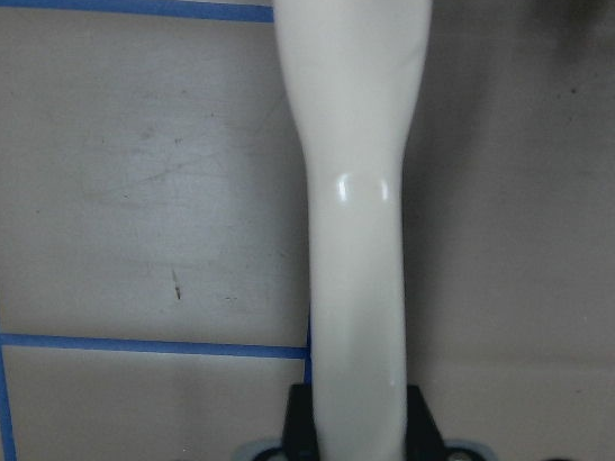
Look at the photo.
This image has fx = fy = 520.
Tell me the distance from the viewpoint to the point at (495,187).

35.8 cm

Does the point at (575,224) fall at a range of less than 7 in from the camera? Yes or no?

no

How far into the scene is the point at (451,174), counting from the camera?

35.7 cm

